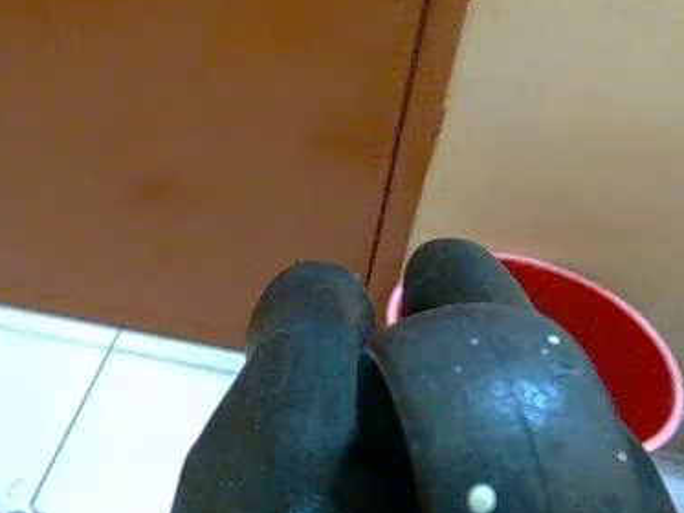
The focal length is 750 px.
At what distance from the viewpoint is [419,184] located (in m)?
0.789

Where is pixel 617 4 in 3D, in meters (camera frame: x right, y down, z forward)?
(0.237, -0.218, 0.633)

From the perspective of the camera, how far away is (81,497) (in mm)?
850

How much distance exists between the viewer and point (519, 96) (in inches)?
27.78

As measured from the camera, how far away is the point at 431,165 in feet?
2.544

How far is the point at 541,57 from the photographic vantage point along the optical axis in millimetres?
676

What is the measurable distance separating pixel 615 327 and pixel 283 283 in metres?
0.779

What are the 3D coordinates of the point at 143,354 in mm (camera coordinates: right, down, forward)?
(-267, 132, 992)

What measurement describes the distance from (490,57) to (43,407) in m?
0.680

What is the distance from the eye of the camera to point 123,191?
863 millimetres

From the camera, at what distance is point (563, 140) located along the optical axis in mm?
729

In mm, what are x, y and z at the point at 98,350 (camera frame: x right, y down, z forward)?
(-329, 127, 990)

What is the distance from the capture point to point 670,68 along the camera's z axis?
663 mm

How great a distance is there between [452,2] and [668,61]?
0.202 meters

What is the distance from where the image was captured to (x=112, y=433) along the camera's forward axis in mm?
909

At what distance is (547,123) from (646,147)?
0.100m
